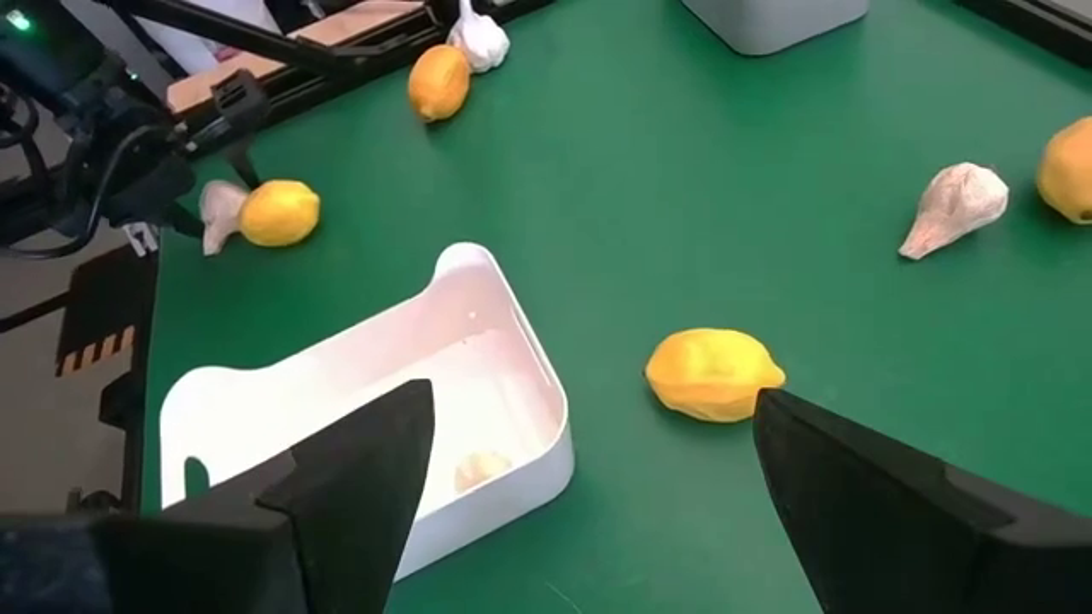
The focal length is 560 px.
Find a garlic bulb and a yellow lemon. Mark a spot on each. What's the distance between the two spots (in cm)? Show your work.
Garlic bulb: at (964, 198), depth ≈ 31.7 cm
Yellow lemon: at (1063, 179), depth ≈ 31.4 cm
Offset in the image plane ≈ 5.5 cm
Depth offset = 31.7 - 31.4 = 0.3 cm
Distance = √(offset in the image plane² + depth offset²) = √(5.5² + 0.3²) = 5.5 cm
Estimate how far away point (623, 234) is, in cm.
39.9
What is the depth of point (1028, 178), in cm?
35.5
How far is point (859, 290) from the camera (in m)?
0.336
